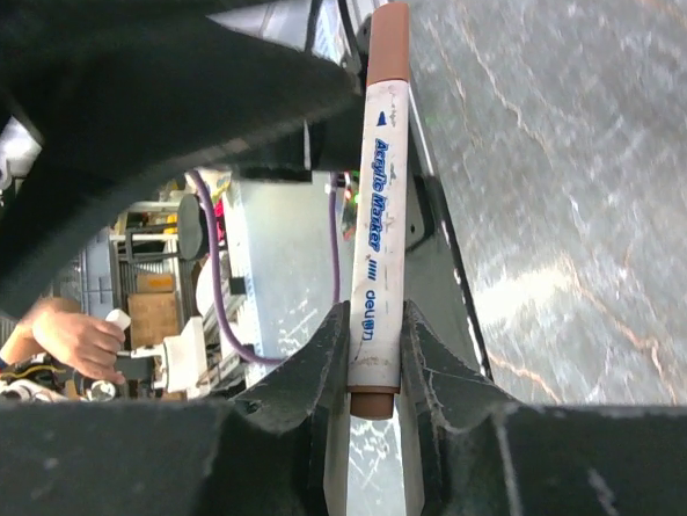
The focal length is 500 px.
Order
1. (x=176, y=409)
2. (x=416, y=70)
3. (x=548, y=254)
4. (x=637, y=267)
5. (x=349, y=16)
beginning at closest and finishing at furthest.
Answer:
(x=176, y=409) < (x=637, y=267) < (x=548, y=254) < (x=416, y=70) < (x=349, y=16)

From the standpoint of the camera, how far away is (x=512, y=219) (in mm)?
288

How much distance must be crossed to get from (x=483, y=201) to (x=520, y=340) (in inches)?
3.49

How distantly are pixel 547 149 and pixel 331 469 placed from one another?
9.28 inches

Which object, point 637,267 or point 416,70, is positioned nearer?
point 637,267

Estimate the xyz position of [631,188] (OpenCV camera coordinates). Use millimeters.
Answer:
(132, -32, 219)

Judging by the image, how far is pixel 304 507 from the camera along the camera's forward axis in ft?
0.205

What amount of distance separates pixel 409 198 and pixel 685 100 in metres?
0.196

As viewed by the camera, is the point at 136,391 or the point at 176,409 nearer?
the point at 176,409

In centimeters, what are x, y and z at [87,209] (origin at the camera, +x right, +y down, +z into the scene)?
(-6.7, -1.3, 13.7)

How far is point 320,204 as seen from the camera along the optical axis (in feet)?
1.749

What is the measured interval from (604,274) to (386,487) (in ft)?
0.931

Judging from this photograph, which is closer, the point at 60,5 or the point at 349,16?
the point at 60,5

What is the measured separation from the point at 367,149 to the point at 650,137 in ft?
0.494

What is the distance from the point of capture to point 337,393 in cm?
8.7

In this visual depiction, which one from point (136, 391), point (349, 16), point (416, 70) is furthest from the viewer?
point (136, 391)

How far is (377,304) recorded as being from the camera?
120 mm

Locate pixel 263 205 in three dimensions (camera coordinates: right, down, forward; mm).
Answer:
(-110, -73, 710)

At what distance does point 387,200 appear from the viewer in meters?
0.128

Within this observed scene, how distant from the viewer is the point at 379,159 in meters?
0.133

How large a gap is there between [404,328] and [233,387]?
2.844 feet

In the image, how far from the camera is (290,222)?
61.8 cm

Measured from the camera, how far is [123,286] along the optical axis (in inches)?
137.83
